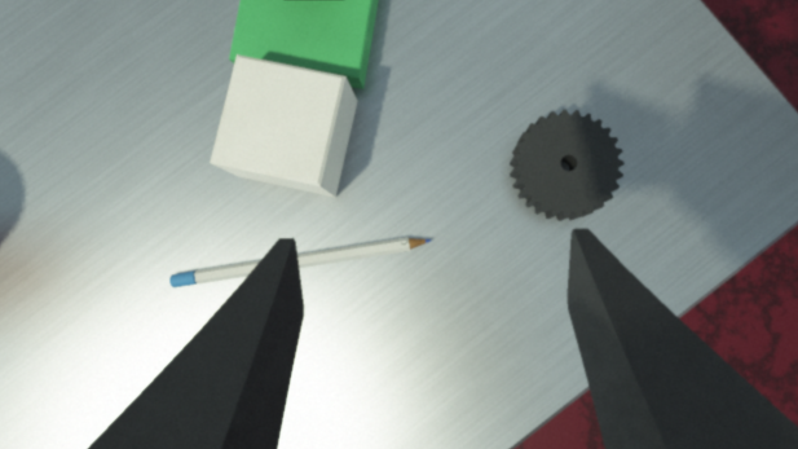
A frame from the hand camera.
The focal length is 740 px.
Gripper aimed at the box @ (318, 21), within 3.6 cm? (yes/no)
no
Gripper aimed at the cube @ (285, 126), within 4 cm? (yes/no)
no
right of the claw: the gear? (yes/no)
yes
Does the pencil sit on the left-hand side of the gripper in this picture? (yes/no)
yes
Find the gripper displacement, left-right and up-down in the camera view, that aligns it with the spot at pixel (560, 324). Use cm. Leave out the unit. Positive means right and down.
(+6.9, +16.3)
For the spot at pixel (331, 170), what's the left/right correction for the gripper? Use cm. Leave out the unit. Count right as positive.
-4.4
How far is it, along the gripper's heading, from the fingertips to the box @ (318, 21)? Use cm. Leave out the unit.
26.0
